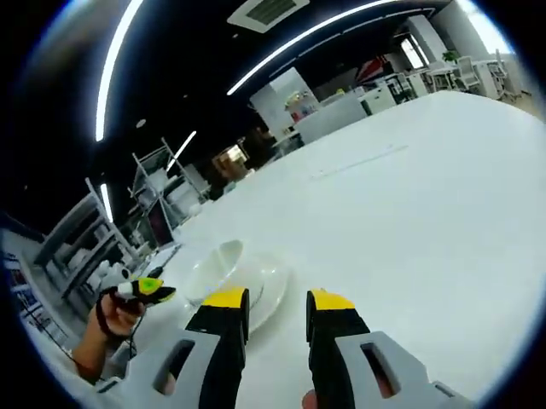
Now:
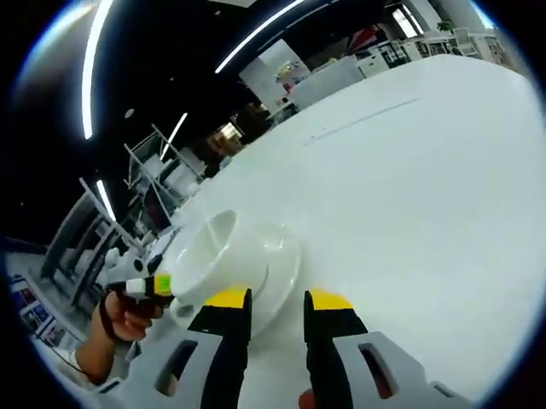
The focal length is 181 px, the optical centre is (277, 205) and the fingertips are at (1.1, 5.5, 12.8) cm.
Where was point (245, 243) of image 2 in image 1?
[246, 266]
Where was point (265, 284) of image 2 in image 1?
[260, 297]
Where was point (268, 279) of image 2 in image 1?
[262, 293]
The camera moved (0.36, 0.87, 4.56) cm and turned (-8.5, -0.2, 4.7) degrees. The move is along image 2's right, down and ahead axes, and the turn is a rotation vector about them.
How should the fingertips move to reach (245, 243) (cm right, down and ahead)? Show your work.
Match in image 1: (246, 266)
Lens distortion: small
With the camera's turn undone = (246, 266) rotated by (8.5, 0.2, -4.7) degrees = (252, 240)
Parallax in x = 252 - 245 = 7 px, too small to triangulate
Depth by eye ≈ 13.4 cm
Right of the camera = (x - centre x) * depth / focal length = (245 - 277) * 13.4 / 181 = -2.4 cm
Down from the camera = (y - centre y) * depth / focal length = (243 - 205) * 13.4 / 181 = 2.8 cm
Offset = (right, down, depth) - fingertips = (-2.4, 2.8, 13.4) - (1.1, 5.5, 12.8) = (-3.5, -2.7, 0.6) cm
Between the fingers? no
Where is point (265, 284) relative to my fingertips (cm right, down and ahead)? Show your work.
Match in image 1: (260, 297)
Lens distortion: too large to triangulate
Depth by eye ≈ 13.6 cm
Right of the camera ≈ -0.9 cm
Down from the camera ≈ 6.3 cm
Offset = (right, down, depth) - fingertips = (-0.9, 6.3, 13.6) - (1.1, 5.5, 12.8) = (-2.0, 0.8, 0.8) cm
Between the fingers? maybe
